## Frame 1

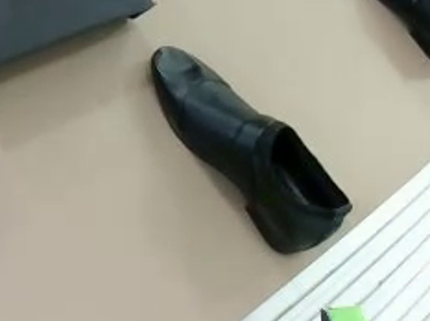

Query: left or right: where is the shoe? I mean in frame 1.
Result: Right.
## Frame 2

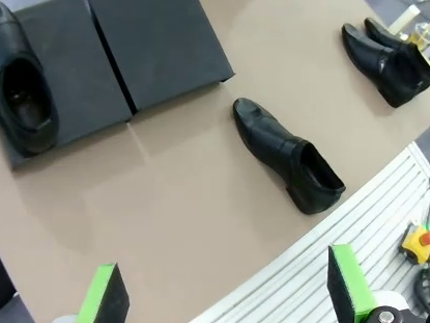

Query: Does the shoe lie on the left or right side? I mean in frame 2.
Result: Right.
